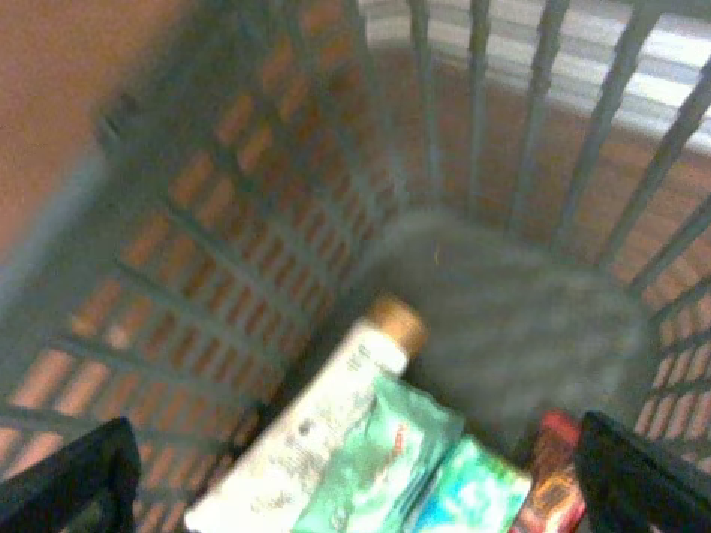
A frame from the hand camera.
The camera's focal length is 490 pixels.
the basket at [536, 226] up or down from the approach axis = down
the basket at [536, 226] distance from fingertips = 30.2 cm
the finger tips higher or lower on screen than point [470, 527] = higher
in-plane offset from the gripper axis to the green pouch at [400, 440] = 2.6 cm right / 16.2 cm down
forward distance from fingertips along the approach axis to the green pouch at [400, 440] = 16.0 cm
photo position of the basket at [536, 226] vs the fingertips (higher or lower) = higher
